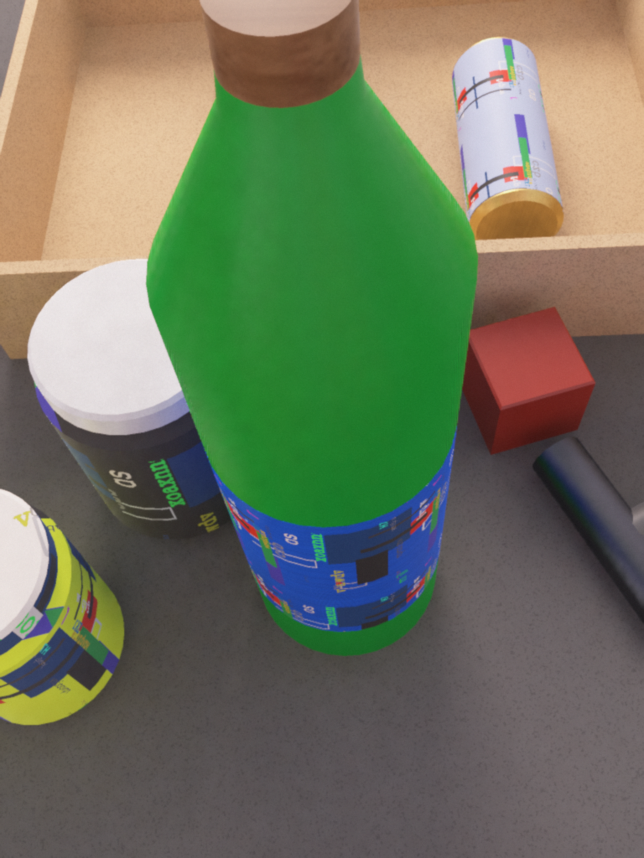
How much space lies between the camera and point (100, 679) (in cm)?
40.1

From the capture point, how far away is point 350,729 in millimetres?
397

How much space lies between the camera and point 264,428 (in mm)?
227

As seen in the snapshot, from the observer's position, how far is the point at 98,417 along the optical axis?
34.5 cm

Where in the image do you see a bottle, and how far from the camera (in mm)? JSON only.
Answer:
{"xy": [317, 323], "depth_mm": 200}

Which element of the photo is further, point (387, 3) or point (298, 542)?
point (387, 3)

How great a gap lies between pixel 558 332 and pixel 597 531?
10.0 cm

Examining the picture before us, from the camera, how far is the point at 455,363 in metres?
0.236

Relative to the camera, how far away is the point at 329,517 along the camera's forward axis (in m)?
0.272

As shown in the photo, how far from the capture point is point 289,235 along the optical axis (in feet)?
0.620

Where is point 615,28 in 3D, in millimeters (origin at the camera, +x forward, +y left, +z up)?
(612, -204, 279)

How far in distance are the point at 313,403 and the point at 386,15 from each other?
51.7cm

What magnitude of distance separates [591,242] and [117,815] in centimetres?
34.5

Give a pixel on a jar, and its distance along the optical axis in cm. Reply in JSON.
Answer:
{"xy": [123, 404], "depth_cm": 34.6}

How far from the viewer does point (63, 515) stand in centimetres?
45.9

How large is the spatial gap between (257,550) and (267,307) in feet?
0.479

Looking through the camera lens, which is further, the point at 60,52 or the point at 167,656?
the point at 60,52

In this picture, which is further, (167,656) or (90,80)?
(90,80)

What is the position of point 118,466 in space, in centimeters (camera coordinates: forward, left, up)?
(37.2, 8.6, -1.6)
